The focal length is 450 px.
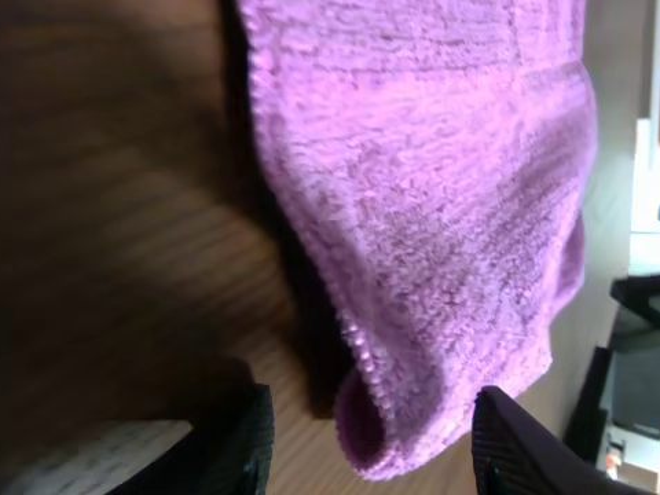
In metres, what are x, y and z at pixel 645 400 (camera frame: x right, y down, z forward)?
(2.122, 1.034, 2.814)

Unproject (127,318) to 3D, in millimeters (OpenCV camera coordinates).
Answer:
(-33, 12, 76)

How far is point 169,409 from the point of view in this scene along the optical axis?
0.083 m

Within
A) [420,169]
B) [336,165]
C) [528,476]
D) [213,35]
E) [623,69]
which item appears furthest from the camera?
[623,69]

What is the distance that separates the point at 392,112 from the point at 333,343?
67 mm

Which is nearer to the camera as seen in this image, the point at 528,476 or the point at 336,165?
the point at 528,476

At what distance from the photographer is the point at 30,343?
0.215 ft

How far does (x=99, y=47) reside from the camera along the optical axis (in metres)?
0.069

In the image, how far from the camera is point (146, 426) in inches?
3.14

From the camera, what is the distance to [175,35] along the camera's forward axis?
78 millimetres

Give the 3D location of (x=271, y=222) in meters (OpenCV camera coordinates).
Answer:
(-0.012, -0.005, 0.098)

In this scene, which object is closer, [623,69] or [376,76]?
[376,76]

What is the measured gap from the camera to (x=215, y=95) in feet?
0.278

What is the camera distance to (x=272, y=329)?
0.101m

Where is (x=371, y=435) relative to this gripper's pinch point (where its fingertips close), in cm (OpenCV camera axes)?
(0.3, 1.2, 1.4)

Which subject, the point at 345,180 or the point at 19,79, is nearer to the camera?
the point at 19,79

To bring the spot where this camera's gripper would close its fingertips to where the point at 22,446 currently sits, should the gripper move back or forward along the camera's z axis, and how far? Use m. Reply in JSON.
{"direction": "back", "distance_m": 0.029}

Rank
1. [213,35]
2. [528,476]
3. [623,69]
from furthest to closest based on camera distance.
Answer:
[623,69] > [213,35] > [528,476]

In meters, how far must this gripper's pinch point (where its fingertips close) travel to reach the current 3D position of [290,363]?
0.021

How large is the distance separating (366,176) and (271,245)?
0.035m

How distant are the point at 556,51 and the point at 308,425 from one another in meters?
0.245

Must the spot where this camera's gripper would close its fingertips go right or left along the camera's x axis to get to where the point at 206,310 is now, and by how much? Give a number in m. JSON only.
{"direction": "left", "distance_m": 0.030}

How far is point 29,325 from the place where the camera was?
65 millimetres

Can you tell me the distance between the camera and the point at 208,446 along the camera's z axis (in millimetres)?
68

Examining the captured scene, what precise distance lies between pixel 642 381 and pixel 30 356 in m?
3.560

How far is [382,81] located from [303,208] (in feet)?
0.163

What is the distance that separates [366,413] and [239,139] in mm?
72
